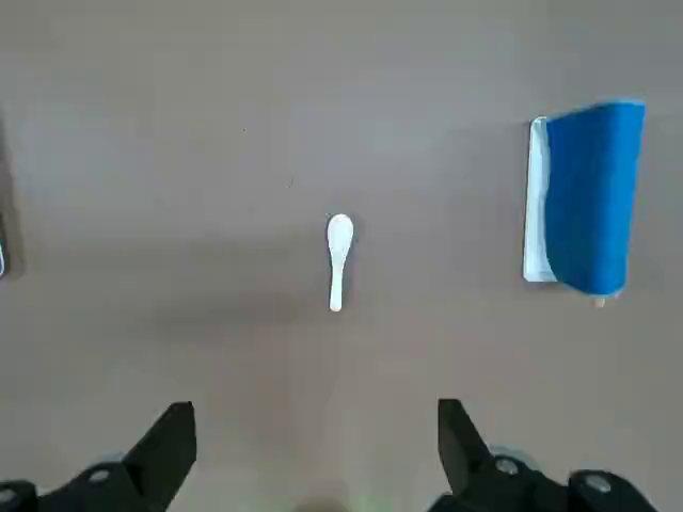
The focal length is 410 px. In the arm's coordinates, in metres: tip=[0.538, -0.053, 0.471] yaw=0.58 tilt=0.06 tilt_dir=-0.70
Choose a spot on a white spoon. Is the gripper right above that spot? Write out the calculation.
White spoon: pixel (339, 228)
Going straight down, the gripper lands at: (333, 243)
Gap right in the picture ≈ 0.009 m
Gap up in the picture ≈ 0.021 m
Picture right, in the arm's axes = (cos(yaw), sin(yaw)) = (cos(0.58), sin(0.58)) = (0.836, 0.548)
Picture up, in the arm's axes = (-sin(yaw), cos(yaw)) = (-0.548, 0.836)
Move = gap right × picture right + gap up × picture up = 0.009 × (0.836, 0.548) + 0.021 × (-0.548, 0.836) = (-0.004, 0.022) m
Goal = tip + move = (0.538, -0.053) + (-0.004, 0.022) = (0.534, -0.031) m
Length of the move = √((-0.004)² + 0.022²) = 0.022 m
Lined up (within 0.02 m)? 0.022 ≥ 0.02, so no
